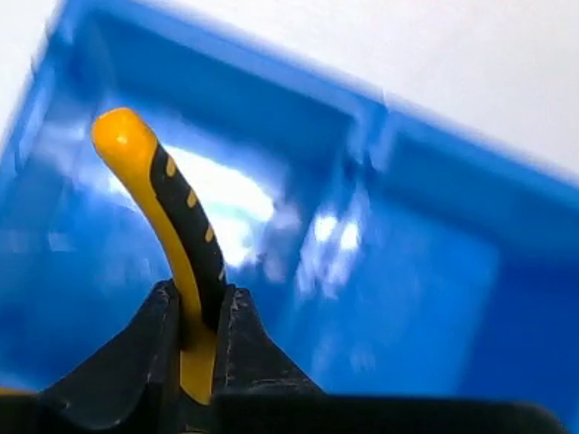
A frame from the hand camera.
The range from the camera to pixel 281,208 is 368 millimeters.
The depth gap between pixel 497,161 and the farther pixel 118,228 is 63 millimeters.
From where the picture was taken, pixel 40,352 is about 336 millimeters away.
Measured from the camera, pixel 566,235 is 322 millimeters away.
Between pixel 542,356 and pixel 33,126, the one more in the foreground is pixel 33,126.
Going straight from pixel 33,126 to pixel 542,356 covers 291 millimeters.
